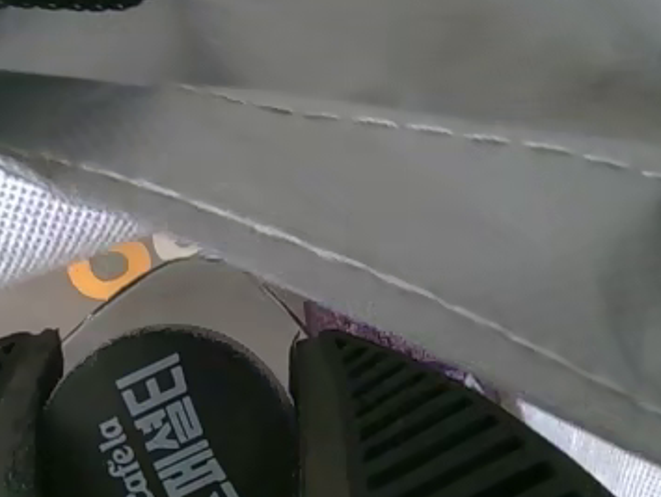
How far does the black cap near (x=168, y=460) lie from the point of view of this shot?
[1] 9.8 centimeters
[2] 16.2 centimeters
[1] 9.8 centimeters

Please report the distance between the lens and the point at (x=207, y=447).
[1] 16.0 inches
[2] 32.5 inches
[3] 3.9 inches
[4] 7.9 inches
[3] 3.9 inches

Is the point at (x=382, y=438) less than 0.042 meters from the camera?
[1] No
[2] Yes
[1] No

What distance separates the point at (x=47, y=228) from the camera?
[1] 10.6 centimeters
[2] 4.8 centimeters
[1] 10.6 centimeters

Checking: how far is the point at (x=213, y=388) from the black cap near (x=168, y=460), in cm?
1.2 centimeters

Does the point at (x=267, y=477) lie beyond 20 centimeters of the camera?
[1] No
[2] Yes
[1] No

